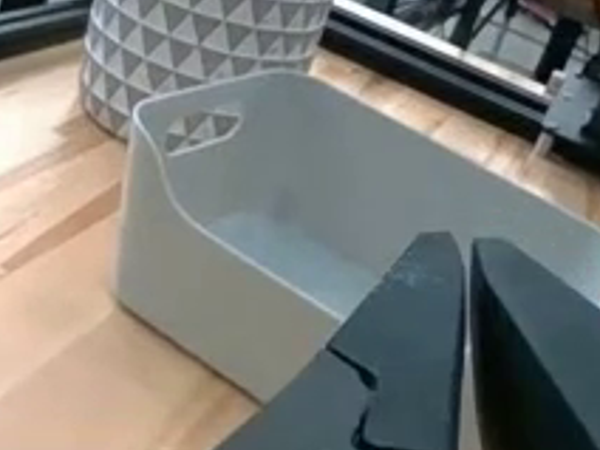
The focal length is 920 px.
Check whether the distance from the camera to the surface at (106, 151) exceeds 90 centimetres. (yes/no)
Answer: No
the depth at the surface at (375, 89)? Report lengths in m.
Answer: Approximately 0.737 metres.
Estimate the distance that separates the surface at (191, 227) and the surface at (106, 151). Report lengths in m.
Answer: 0.169 metres
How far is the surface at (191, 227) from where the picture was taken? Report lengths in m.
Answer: 0.357 metres.
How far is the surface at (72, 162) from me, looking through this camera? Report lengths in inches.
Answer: The surface at (72, 162) sits about 19.2 inches away.
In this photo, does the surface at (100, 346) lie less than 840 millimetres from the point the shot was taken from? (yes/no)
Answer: Yes
